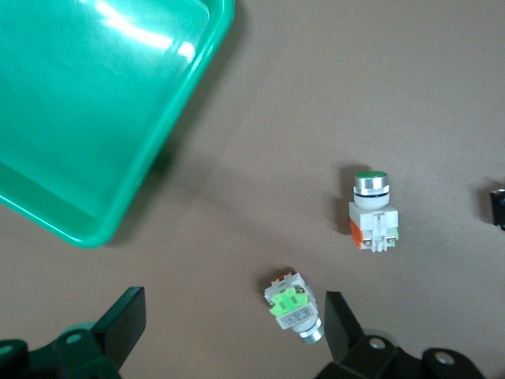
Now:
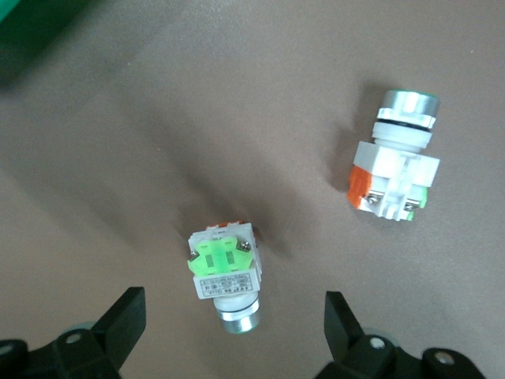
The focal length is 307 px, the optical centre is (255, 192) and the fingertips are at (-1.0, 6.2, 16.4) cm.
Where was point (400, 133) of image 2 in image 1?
[370, 202]
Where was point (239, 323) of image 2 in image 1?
[312, 336]
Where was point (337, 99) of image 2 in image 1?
[326, 183]
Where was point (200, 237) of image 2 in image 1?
[271, 292]
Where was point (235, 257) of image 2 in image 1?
[297, 298]
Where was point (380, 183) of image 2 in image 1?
[368, 233]
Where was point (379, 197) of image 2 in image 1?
[370, 241]
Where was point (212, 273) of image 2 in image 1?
[286, 312]
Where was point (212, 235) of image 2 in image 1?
[278, 288]
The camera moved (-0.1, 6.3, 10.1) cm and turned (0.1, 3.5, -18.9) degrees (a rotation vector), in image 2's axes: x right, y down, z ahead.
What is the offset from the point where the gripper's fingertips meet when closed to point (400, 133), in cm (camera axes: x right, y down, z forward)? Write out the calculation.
In image 1: (370, 202)
Lens distortion: small
Corrected for the turn = (370, 202) rotated by (-0.1, -3.5, 18.9) degrees = (340, 235)
Parallax in y = 235 − 133 = 102 px
Pixels from centre = 235 − 192 = 43 px
Depth = (focal length × move down − pixels from centre × move ahead) ÷ parallax = (307 × 6.3 − 43 × 10.1) ÷ 102 = (1934.1 − 434.3) ÷ 102 = 1499.8 ÷ 102 = 14.7 cm
Right of the camera = (x − centre x) × depth ÷ focal length = (400 − 255) × 14.7 ÷ 307 = 6.9 cm
Down from the camera = (y − centre y) × depth ÷ focal length = (133 − 192) × 14.7 ÷ 307 = -2.8 cm
Offset = (right, down, depth) − fingertips = (6.9, -2.8, 14.7) − (-1.0, 6.2, 16.4) = (7.9, -9.0, -1.7) cm
Would closing now pinch that exact spot? no
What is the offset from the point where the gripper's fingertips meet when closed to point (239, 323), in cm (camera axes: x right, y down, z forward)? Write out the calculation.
In image 1: (312, 336)
Lens distortion: small
Corrected for the turn = (312, 336) rotated by (-0.1, -3.5, 18.9) degrees = (244, 344)
Parallax in y = 344 − 323 = 21 px
Pixels from centre = 344 − 192 = 152 px
Depth = (focal length × move down − pixels from centre × move ahead) ÷ parallax = (307 × 6.3 − 152 × 10.1) ÷ 21 = (1934.1 − 1535.2) ÷ 21 = 398.9 ÷ 21 = 19.0 cm
Right of the camera = (x − centre x) × depth ÷ focal length = (239 − 255) × 19.0 ÷ 307 = -1.0 cm
Down from the camera = (y − centre y) × depth ÷ focal length = (323 − 192) × 19.0 ÷ 307 = 8.1 cm
Offset = (right, down, depth) − fingertips = (-1.0, 8.1, 19.0) − (-1.0, 6.2, 16.4) = (0.0, 1.9, 2.6) cm
Would closing now pinch that exact spot? no
